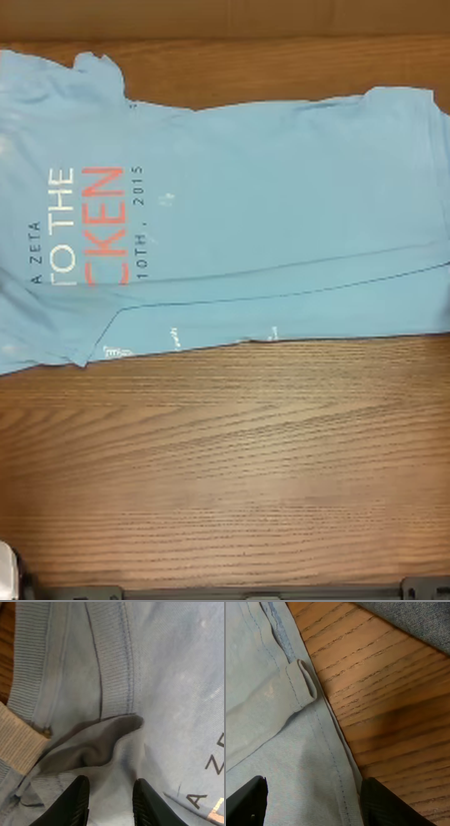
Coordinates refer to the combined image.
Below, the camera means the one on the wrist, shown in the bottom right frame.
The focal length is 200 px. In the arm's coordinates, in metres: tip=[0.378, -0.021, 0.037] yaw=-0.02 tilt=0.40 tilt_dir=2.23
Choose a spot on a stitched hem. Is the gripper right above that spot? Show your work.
Stitched hem: pixel (330, 757)
Spot straight below the gripper: (330, 756)
Error right in the picture ≈ 0.000 m
Error up in the picture ≈ 0.000 m
Picture right, in the arm's axes = (cos(yaw), sin(yaw)) = (cos(-0.02), sin(-0.02)) = (1.000, -0.020)
Picture up, in the arm's axes = (-sin(yaw), cos(yaw)) = (0.020, 1.000)
Move = error right × picture right + error up × picture up = 0.000 × (1.000, -0.020) + 0.000 × (0.020, 1.000) = (0.000, 0.000) m
Target = tip + move = (0.378, -0.021) + (0.000, 0.000) = (0.378, -0.021) m
Length of the move = √(0.000² + 0.000²) = 0.000 m
Lined up (within 0.02 m)? 0.000 < 0.02, so yes
